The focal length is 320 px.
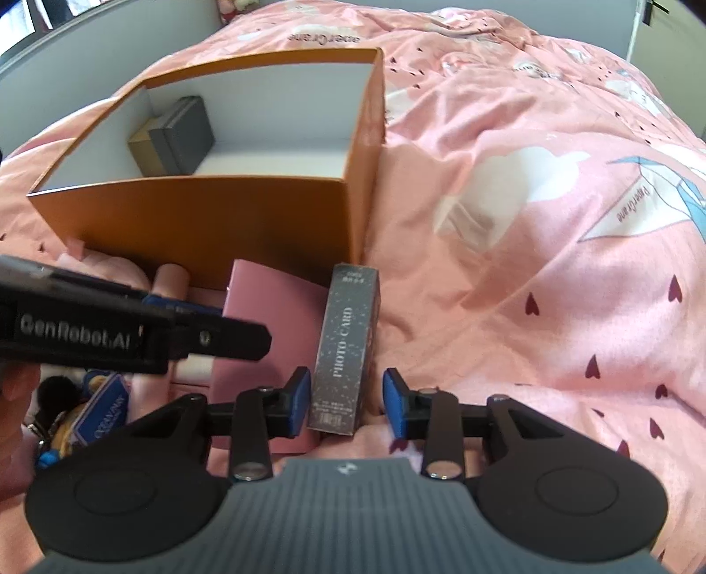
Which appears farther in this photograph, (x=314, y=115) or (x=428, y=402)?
(x=314, y=115)

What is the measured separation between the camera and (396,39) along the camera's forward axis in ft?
1.672

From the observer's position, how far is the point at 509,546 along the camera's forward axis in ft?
0.109

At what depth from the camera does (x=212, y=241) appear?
7.71 inches

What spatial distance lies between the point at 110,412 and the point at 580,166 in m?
0.357

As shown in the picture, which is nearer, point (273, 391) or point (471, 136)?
point (273, 391)

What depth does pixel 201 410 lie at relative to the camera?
80 millimetres

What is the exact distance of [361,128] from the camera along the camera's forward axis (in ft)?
0.593

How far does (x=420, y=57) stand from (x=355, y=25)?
0.747 ft

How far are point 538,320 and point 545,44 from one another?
1.058 metres

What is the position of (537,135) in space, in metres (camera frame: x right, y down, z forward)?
(0.187, -0.158, 0.259)

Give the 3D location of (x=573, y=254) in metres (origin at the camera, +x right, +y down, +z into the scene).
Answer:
(0.125, -0.023, 0.151)

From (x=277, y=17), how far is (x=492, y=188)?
42.11 inches

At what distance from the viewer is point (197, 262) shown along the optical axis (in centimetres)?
22.1

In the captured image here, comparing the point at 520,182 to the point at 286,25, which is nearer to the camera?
the point at 520,182

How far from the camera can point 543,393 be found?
133 mm

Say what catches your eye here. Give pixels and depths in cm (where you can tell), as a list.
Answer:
- rumpled pink bedspread (530, 265): 18.8 cm
- tan box (141, 144): 29.7 cm
- blue card (104, 413): 15.5 cm
- black pompom (58, 389)
- grey case (185, 135): 30.4 cm
- orange box (190, 212): 17.4 cm

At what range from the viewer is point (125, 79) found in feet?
3.773
